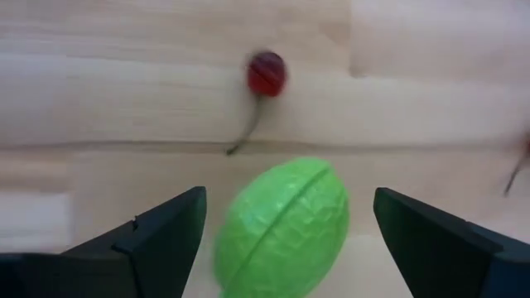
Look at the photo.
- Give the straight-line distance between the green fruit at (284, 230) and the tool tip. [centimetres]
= 1.4
